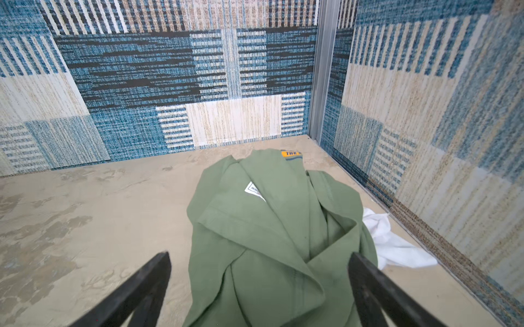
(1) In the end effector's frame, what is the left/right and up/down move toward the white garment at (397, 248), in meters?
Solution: right 0.167 meters and down 0.099 meters
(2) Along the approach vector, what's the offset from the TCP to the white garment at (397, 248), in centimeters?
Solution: about 8.9 centimeters
